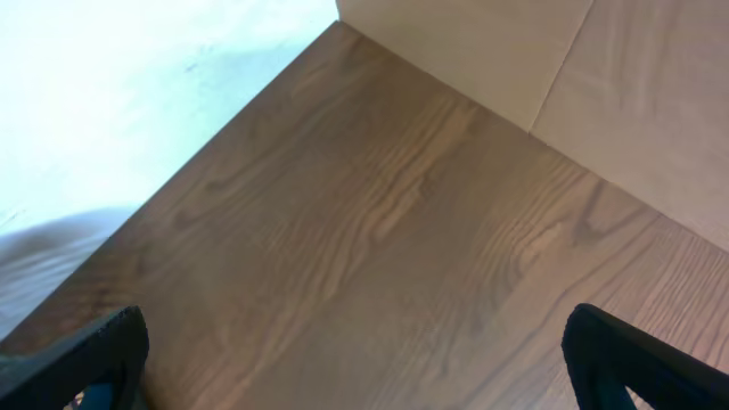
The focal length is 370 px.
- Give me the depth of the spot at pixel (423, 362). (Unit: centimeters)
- About 47.7 centimeters.
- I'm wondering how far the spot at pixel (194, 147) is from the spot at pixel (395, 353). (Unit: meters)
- About 0.475 meters.
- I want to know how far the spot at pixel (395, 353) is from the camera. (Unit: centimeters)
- About 48.6 centimeters.
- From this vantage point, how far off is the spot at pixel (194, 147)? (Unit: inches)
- About 25.3 inches.
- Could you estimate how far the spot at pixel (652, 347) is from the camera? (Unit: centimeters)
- About 7.0 centimeters.
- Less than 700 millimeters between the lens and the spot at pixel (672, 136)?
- Yes.
